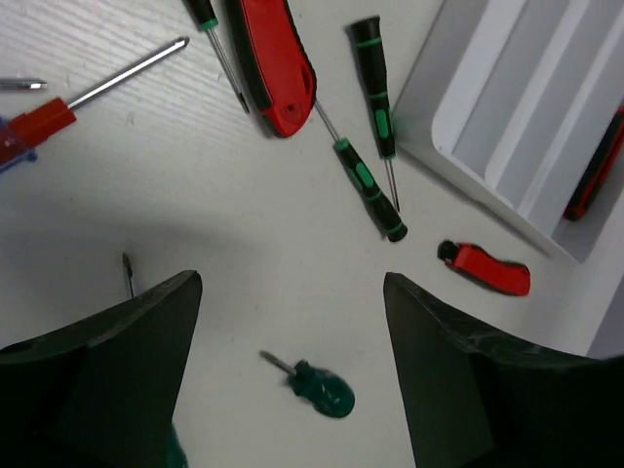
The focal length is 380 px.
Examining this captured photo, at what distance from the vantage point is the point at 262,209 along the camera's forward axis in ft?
0.850

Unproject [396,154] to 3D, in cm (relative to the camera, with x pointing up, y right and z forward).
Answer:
(6.6, 7.3, 30.3)

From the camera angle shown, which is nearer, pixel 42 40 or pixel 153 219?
pixel 42 40

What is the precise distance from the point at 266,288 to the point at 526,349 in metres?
0.217

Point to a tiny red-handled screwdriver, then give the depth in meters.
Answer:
(39,122), 0.171 meters

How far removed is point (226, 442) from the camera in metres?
0.305

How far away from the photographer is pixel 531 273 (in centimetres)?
47.3

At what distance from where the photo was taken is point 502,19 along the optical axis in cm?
31.4

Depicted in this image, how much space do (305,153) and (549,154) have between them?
0.306 m

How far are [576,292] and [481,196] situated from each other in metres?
0.348

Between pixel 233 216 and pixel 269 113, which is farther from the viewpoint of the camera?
pixel 233 216

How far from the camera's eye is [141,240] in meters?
0.225

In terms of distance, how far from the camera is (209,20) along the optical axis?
201 mm

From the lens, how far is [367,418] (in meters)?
0.389

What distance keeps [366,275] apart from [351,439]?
18.3cm

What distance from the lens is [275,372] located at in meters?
0.309

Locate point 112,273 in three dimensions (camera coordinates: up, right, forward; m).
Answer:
(-0.021, -0.112, 0.222)

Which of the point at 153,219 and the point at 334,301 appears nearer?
the point at 153,219
